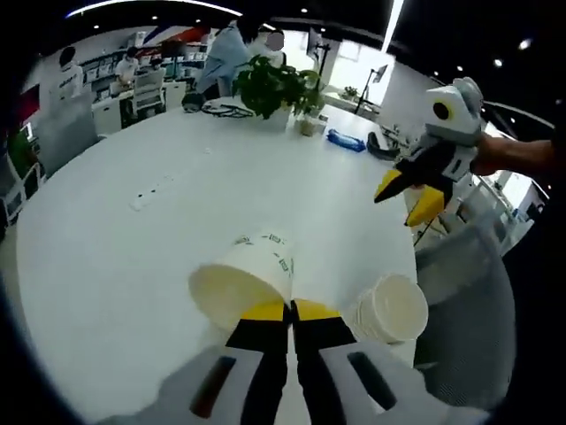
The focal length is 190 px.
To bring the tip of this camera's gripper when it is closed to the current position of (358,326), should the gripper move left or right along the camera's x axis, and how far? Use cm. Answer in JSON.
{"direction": "right", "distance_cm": 7.2}

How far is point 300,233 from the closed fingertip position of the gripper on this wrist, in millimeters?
222

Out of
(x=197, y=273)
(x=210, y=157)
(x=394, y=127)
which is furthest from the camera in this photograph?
(x=394, y=127)

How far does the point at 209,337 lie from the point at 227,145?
0.523 metres

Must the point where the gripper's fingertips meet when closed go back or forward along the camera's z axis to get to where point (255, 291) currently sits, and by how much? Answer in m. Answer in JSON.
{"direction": "back", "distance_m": 0.026}

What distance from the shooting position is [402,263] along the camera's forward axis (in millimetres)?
335

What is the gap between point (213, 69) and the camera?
1.026m

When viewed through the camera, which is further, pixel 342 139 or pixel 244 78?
pixel 342 139

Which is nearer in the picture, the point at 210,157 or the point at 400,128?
the point at 210,157

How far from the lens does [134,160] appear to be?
1.326 feet

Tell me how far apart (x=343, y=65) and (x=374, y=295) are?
5.648 metres

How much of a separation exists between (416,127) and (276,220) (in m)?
5.231

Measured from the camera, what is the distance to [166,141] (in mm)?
514

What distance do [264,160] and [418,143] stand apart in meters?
0.403

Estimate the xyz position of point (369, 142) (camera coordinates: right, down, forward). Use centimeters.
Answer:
(38.1, -32.6, 76.6)

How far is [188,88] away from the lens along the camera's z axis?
3.870m

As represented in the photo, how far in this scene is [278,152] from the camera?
1.865 ft

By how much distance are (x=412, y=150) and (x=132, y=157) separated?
0.692 metres

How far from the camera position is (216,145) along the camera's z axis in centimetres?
53.3

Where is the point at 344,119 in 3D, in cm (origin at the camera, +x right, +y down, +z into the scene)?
(45.0, -73.2, 129.1)

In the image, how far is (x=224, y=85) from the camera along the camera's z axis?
1.116 metres

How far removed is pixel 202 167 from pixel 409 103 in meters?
5.348

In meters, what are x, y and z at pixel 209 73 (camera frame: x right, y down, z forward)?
(-0.599, -1.070, 1.047)

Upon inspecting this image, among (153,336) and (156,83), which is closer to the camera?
(153,336)

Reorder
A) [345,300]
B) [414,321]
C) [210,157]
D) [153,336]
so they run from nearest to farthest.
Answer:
[414,321], [153,336], [345,300], [210,157]

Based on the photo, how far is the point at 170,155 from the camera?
1.482ft

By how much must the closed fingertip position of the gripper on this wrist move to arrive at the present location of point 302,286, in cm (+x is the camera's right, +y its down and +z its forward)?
(2.6, 6.1, 14.3)
